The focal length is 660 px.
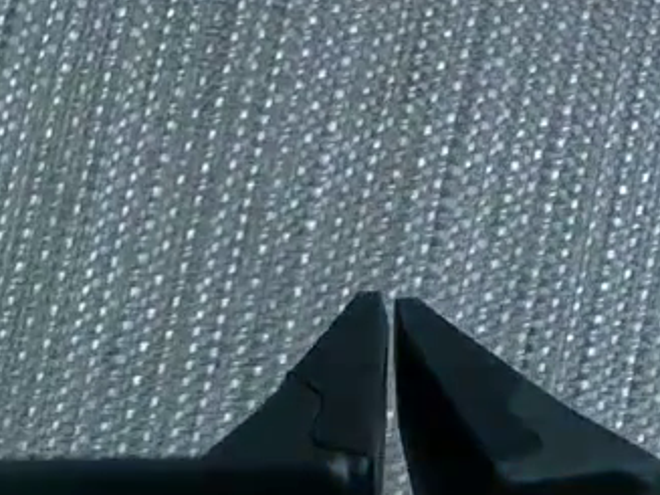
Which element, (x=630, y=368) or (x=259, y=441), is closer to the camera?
(x=259, y=441)

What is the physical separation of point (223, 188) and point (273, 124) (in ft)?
0.084

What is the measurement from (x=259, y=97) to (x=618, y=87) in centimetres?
11.6

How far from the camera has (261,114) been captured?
0.202 m

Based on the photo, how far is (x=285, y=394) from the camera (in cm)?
7.1

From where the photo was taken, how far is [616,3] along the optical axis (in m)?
0.208

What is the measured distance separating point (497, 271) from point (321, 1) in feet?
0.335

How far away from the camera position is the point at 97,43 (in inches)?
7.85

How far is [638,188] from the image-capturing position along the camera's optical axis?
0.209 meters

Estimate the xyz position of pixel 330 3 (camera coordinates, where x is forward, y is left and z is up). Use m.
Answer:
(0.203, 0.000, 0.078)

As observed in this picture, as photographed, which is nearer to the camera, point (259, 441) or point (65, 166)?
point (259, 441)

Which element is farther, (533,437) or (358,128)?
(358,128)

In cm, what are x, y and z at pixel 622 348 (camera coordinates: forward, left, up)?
(21.0, -9.3, -3.2)

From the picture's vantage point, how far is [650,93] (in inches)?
8.23

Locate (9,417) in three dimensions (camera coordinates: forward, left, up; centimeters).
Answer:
(20.0, 9.8, -5.1)

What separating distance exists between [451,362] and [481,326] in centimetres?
13.2

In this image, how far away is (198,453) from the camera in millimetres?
203

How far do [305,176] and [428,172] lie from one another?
0.128 ft

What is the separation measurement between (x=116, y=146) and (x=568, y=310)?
15.1 centimetres

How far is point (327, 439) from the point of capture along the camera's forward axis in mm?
62

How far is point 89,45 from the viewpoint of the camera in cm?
19.9
